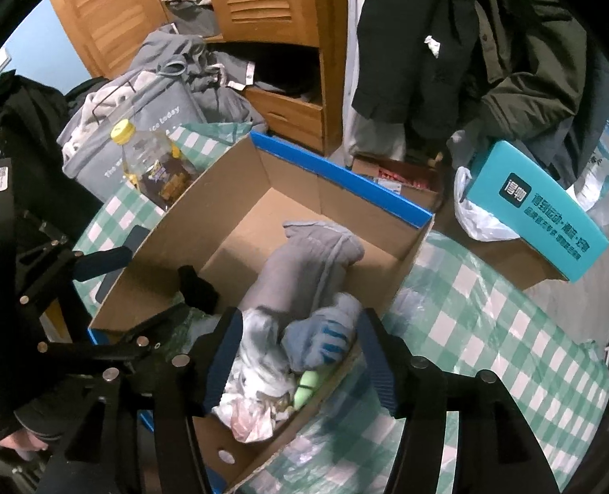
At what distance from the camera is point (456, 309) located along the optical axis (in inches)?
10.22

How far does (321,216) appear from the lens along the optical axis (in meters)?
0.333

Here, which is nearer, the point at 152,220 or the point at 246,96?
the point at 152,220

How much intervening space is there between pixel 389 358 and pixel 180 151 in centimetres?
31.7

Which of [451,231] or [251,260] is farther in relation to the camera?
[451,231]

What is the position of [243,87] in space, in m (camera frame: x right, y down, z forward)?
(-0.218, -0.583, 0.753)

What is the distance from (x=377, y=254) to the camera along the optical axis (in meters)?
0.301

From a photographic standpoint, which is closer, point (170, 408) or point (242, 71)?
point (170, 408)

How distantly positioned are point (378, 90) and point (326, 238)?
1.117ft

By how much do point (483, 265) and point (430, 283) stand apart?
0.291 ft

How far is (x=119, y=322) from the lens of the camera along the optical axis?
229 mm

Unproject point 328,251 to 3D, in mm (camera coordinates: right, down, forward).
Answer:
(25, 4, 256)

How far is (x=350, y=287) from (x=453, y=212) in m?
0.428

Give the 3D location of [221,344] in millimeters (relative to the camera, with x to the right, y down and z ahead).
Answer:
(-32, 38, 87)

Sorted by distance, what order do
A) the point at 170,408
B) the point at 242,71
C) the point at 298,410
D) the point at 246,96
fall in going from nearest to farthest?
the point at 170,408, the point at 298,410, the point at 242,71, the point at 246,96

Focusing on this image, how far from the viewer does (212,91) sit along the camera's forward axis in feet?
2.369

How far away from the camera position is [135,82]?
38.3 centimetres

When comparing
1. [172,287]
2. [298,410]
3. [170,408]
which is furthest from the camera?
[172,287]

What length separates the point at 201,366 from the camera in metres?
0.073

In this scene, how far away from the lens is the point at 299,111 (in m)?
0.718

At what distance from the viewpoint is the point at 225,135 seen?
0.519 metres

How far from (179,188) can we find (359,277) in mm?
260

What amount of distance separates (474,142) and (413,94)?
0.151 m
